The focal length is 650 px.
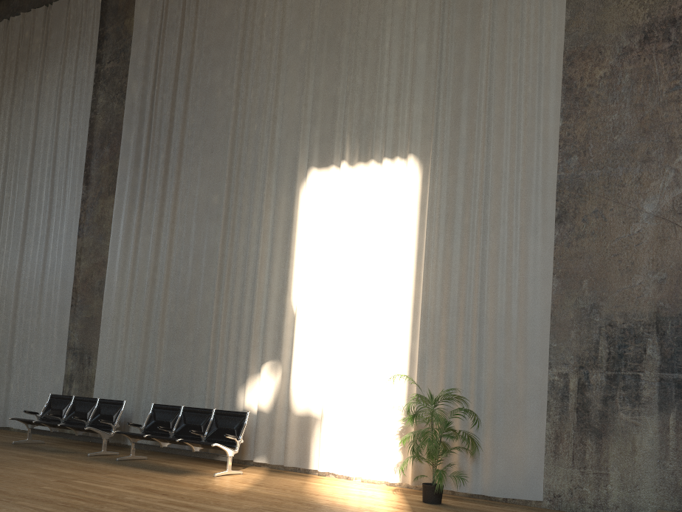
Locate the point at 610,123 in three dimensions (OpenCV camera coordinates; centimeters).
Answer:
(318, -154, 799)

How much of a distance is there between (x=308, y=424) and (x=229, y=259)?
296 cm

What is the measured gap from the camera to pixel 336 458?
8.55 m

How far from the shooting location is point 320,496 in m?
6.93

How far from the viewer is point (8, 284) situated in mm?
12973

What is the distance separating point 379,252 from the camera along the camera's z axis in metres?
8.92

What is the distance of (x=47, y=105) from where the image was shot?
1347cm

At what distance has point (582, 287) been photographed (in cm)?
767

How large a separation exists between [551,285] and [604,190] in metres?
1.27

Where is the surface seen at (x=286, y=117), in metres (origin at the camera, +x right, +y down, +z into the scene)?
(-0.82, -2.07, 10.27)

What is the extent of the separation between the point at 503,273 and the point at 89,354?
302 inches

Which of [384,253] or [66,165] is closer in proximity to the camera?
[384,253]

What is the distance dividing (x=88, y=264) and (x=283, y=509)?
7817 millimetres

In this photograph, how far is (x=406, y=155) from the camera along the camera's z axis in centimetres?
914

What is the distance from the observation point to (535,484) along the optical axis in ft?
23.7

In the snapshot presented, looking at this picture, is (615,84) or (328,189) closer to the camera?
(615,84)

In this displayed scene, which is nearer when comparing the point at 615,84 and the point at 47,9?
the point at 615,84

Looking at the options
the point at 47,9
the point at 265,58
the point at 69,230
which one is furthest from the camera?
the point at 47,9

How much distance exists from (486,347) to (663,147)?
2996 mm

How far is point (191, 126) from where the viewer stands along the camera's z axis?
11.3 m

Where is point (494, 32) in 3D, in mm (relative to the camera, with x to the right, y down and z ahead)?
(1969, -2826, 8871)

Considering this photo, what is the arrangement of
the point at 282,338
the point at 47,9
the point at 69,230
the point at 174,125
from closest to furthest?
the point at 282,338
the point at 174,125
the point at 69,230
the point at 47,9

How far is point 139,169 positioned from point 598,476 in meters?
8.99
